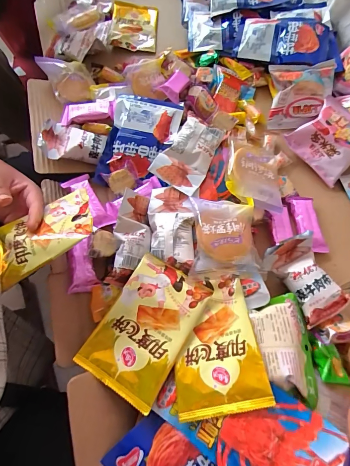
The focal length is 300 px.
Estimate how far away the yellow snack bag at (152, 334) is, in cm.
36.5
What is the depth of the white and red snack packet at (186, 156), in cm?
45.9
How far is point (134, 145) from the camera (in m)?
0.494
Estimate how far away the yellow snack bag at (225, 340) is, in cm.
35.2
